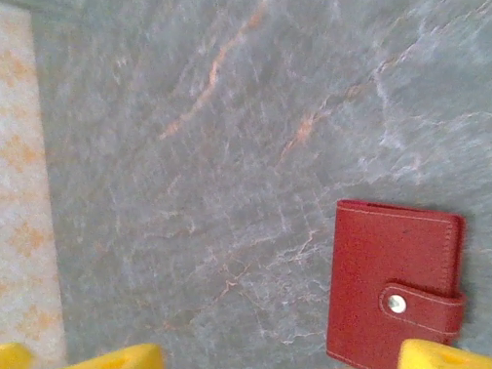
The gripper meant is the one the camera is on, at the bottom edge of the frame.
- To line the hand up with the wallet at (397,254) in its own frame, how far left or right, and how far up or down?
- 2.6in to the right; 1.6in down
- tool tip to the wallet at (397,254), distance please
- Approximately 5.3in
